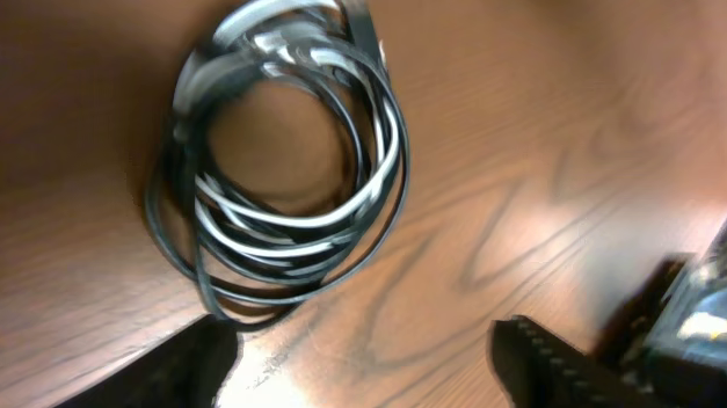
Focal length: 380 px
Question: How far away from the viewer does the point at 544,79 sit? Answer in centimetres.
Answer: 33.3 centimetres or so.

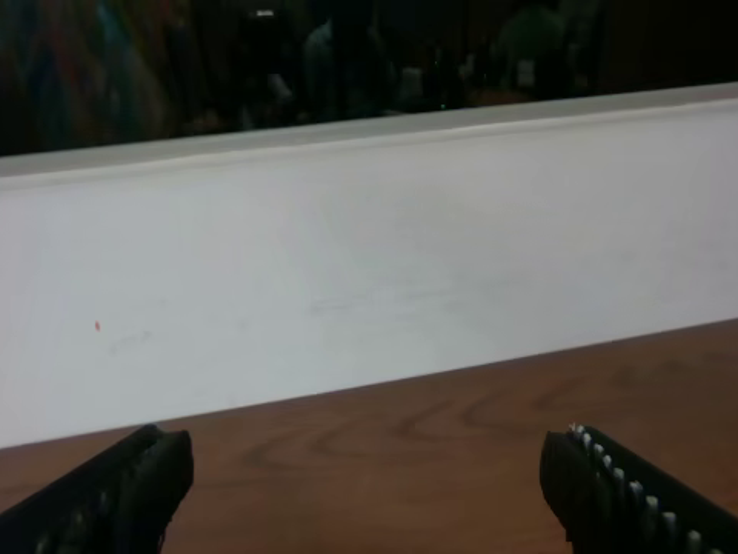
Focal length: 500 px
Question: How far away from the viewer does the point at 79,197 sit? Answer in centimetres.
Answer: 55.2 centimetres or so.

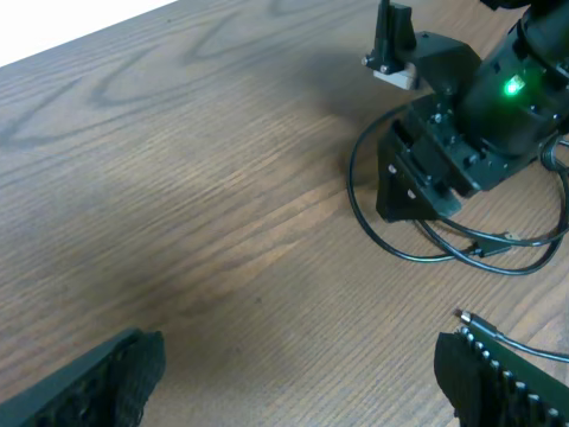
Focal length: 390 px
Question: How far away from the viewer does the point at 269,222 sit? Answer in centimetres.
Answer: 32.3 centimetres or so.

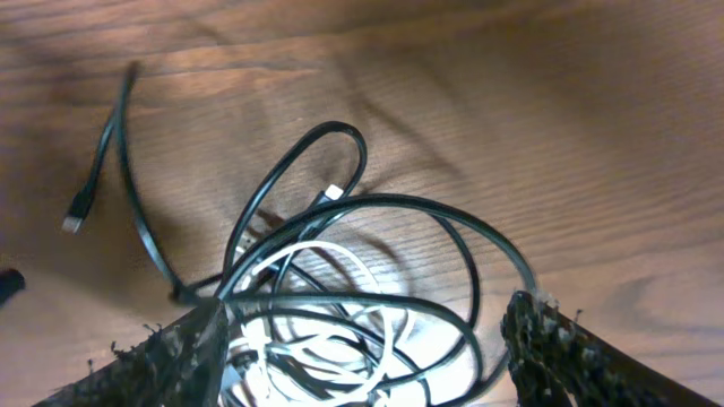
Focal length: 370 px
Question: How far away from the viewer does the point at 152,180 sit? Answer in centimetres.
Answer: 24.0 centimetres or so.

